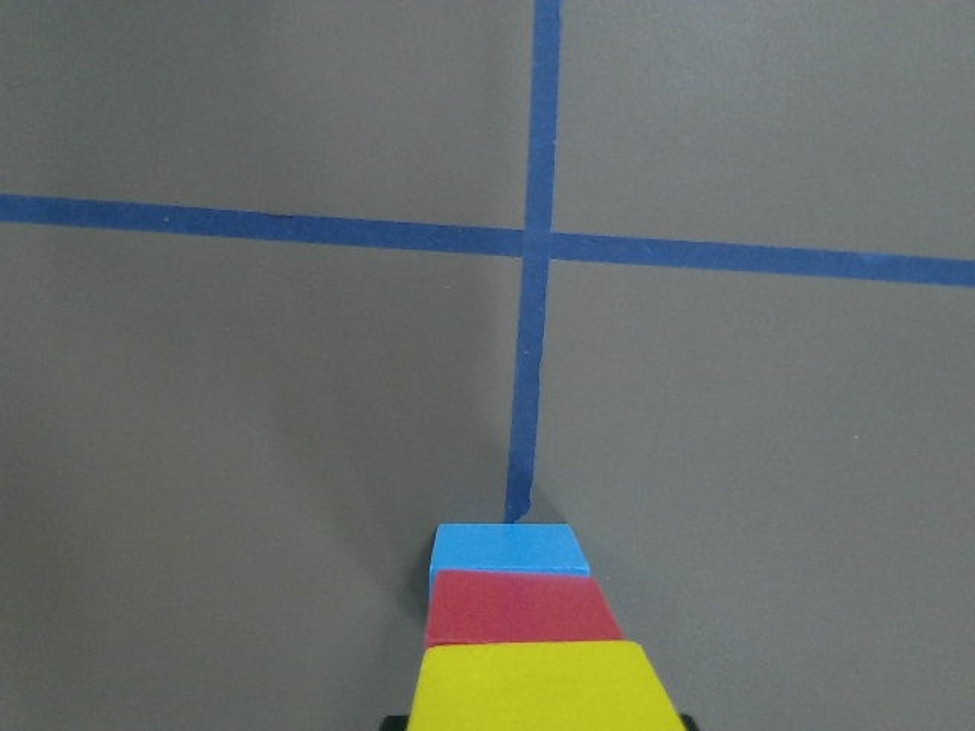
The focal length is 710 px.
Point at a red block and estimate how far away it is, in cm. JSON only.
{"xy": [479, 608], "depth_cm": 18.6}
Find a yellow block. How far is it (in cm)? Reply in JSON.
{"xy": [526, 686], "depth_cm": 14.8}
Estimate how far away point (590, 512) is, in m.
0.27
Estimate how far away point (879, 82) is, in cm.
26.0
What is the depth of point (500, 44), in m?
0.26
